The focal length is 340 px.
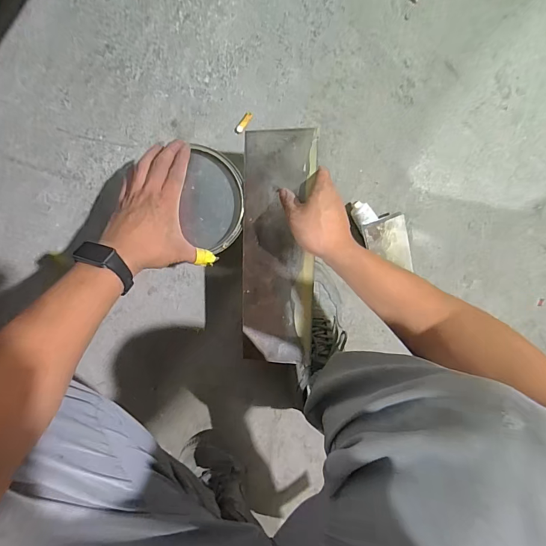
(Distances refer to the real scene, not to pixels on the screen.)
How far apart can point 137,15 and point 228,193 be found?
0.322 m

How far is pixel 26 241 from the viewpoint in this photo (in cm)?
53.6

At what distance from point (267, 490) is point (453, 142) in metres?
0.693

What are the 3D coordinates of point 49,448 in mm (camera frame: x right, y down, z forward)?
(-203, 160, 307)

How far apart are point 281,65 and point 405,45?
0.203m

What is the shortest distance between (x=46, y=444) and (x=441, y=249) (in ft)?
2.035

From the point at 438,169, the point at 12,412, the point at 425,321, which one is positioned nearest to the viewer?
the point at 12,412

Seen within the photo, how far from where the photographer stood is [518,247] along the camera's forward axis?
622 mm

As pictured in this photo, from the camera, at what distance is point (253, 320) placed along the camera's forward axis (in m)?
0.487

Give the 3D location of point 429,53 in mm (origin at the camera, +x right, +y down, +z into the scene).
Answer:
(252, -352, 567)

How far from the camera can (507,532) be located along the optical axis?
0.480 feet

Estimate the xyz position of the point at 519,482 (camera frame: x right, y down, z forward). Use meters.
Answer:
(0.110, 0.094, 0.153)

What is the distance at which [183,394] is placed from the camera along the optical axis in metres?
0.590

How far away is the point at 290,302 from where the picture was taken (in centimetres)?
47.7

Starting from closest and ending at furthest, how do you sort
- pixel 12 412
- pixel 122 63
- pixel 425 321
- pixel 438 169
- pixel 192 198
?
pixel 12 412, pixel 425 321, pixel 192 198, pixel 122 63, pixel 438 169

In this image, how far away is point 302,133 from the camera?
1.479ft

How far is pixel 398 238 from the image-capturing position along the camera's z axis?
0.587 metres

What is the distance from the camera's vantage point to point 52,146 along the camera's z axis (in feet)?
1.740

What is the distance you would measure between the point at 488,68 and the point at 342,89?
0.246m

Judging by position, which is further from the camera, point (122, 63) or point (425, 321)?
point (122, 63)

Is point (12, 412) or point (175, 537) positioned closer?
point (12, 412)

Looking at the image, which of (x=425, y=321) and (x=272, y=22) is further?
(x=272, y=22)

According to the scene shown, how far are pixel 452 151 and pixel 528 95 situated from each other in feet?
0.493
